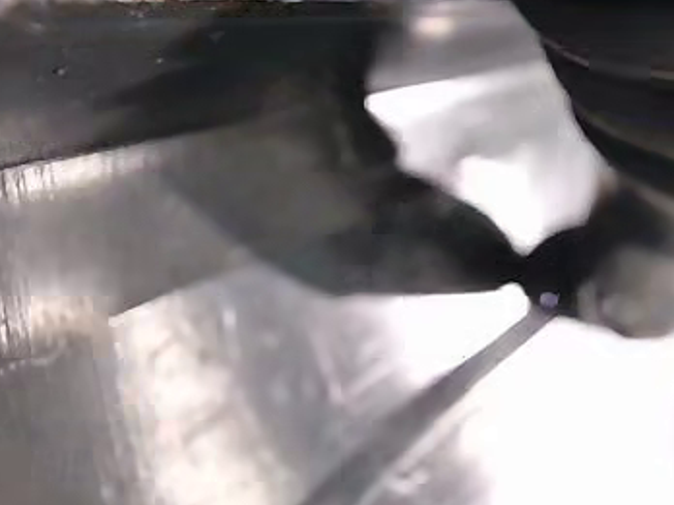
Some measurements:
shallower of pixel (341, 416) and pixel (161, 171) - pixel (161, 171)
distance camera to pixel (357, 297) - 9.8cm
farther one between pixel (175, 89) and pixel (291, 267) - pixel (291, 267)
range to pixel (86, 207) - 6.7cm
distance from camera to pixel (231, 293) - 7.8cm
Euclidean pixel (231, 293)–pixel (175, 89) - 2.8cm
